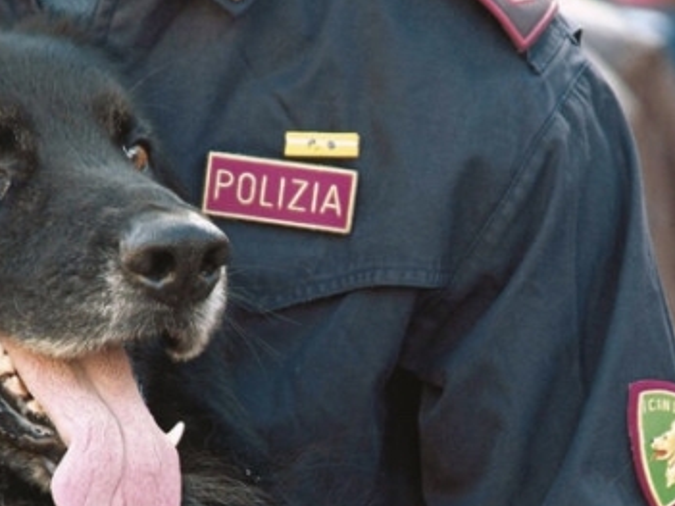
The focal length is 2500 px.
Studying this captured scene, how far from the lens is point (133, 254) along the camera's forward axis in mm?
3115

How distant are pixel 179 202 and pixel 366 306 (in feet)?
1.17

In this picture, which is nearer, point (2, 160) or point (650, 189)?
point (2, 160)

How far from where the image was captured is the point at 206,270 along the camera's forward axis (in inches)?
123

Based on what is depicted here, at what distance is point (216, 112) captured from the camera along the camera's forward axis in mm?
3482

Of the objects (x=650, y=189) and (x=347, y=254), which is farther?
(x=650, y=189)

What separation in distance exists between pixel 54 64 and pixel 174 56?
0.64ft

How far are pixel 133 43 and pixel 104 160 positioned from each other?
243mm

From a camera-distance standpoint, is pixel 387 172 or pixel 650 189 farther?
pixel 650 189

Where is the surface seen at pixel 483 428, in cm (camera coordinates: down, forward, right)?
(23, 337, 20)

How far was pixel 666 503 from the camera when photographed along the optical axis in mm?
3421

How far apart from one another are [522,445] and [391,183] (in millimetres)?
395

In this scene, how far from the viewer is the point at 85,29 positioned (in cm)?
350

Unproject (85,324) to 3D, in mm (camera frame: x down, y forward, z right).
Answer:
(90, 3148, -317)

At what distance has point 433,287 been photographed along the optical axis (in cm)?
340

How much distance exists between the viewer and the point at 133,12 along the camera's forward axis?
137 inches

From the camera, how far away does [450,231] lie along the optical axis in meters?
3.40

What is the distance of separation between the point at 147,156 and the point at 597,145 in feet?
2.04

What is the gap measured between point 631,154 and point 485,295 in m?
0.30

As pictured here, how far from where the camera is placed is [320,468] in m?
3.43

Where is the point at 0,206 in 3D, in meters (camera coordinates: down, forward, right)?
(-0.06, 3.25, -0.44)
